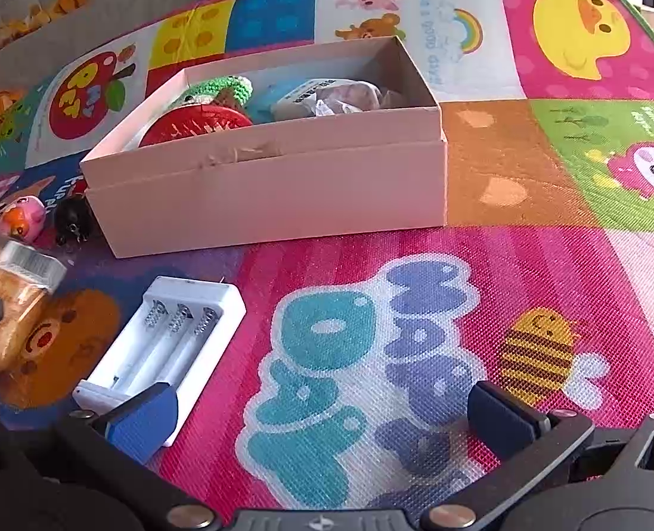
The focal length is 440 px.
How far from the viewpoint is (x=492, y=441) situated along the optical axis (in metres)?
0.109

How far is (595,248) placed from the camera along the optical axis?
202 millimetres

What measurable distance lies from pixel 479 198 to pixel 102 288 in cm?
22.9

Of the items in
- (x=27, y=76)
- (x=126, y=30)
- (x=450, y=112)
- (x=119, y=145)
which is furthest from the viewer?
(x=27, y=76)

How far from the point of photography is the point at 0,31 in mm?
1234

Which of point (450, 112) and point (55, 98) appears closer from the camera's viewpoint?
point (450, 112)

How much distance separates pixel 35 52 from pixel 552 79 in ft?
5.192

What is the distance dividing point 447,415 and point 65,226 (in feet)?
0.911

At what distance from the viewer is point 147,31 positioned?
1.576ft

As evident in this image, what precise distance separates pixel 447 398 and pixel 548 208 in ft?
0.470

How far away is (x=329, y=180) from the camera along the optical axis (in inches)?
8.61

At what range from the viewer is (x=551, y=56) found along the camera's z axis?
371 millimetres

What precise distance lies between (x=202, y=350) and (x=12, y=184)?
0.482 metres

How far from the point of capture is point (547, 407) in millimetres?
142

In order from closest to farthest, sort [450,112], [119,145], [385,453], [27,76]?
[385,453] < [119,145] < [450,112] < [27,76]

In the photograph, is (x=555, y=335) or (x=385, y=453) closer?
(x=385, y=453)

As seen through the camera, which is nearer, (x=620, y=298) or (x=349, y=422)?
(x=349, y=422)

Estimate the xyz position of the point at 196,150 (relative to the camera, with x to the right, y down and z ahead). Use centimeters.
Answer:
(-6.6, -5.8, 21.2)

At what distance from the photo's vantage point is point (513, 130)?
0.317 m

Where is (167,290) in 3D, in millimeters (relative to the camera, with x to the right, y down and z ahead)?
(-75, 11, 200)

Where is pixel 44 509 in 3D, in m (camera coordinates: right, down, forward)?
(-0.043, 0.036, 0.049)

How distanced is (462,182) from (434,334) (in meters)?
0.127

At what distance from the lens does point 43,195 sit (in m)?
0.377
